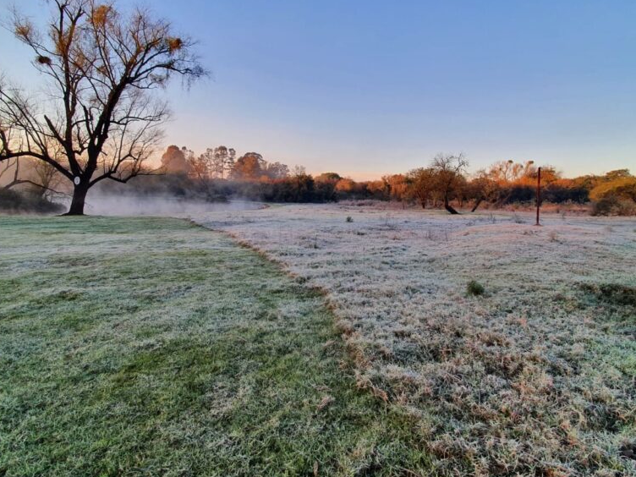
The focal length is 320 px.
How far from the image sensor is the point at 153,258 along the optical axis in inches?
215

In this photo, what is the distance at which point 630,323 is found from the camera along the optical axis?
2.65 m

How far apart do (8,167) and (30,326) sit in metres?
25.9

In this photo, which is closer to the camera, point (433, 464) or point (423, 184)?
point (433, 464)

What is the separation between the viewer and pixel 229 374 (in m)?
2.04

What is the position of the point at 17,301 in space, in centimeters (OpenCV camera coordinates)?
(-302, 64, 333)

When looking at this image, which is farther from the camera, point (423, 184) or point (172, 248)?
point (423, 184)

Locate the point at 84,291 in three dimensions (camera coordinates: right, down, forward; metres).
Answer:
(-2.58, 0.59, 3.65)

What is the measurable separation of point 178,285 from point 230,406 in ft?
8.47

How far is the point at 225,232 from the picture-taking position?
31.1 ft

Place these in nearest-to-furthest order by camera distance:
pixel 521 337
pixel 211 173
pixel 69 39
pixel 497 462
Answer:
1. pixel 497 462
2. pixel 521 337
3. pixel 69 39
4. pixel 211 173

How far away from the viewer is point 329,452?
4.64ft

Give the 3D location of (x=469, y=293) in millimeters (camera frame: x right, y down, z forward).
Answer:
(1647, 601, 3432)

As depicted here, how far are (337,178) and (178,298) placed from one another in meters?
45.8

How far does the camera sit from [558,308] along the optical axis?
2.96 m

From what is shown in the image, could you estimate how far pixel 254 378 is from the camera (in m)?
1.99

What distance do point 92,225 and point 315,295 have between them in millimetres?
10306

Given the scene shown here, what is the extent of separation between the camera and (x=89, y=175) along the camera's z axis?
52.9ft

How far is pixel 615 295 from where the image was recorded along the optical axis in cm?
323

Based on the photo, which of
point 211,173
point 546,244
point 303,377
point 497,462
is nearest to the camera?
point 497,462

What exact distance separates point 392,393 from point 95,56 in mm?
19527

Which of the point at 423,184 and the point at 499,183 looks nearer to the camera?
the point at 423,184

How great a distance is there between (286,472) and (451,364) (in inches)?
48.8
